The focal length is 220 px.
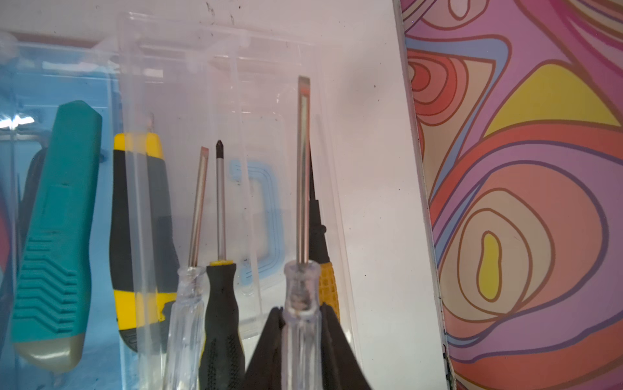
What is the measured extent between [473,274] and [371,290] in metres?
0.180

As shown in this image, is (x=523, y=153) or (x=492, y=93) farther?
(x=492, y=93)

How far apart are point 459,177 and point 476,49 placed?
0.588 feet

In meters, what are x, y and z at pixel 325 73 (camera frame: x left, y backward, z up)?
(-0.019, -0.323, 0.167)

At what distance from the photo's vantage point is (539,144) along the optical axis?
280 millimetres

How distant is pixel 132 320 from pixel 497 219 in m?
0.425

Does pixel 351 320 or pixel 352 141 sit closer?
pixel 351 320

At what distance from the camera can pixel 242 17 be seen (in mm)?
284

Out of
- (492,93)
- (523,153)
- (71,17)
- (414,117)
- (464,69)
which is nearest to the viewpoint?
(71,17)

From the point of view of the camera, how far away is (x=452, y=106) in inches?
14.87

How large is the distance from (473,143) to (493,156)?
35mm

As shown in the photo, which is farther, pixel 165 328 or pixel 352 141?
pixel 352 141

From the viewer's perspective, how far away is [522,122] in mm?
295

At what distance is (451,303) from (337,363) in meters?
0.431

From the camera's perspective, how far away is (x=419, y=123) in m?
0.440

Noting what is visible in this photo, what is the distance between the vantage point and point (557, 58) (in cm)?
26.4

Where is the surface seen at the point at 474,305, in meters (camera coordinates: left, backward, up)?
(-0.257, -0.361, -0.163)

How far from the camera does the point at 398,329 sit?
0.317m

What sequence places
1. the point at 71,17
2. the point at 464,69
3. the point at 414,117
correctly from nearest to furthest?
1. the point at 71,17
2. the point at 464,69
3. the point at 414,117

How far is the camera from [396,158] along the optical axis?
35.3 cm

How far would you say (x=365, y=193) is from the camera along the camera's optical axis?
323 millimetres

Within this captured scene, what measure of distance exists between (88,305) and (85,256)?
2.9 cm

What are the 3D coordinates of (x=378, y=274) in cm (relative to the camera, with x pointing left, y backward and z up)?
(-9.3, -31.5, -10.5)
